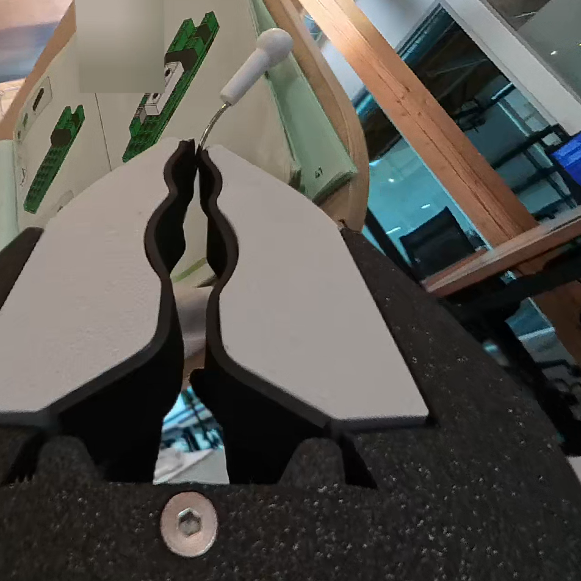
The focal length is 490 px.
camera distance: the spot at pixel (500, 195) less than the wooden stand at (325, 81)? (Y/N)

N

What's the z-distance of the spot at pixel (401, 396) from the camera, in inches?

~2.9 in

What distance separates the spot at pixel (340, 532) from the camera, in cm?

~5.7 cm

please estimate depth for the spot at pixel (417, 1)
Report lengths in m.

~3.619 m

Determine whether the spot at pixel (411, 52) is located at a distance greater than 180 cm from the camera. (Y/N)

Y

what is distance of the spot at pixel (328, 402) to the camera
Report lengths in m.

~0.072 m

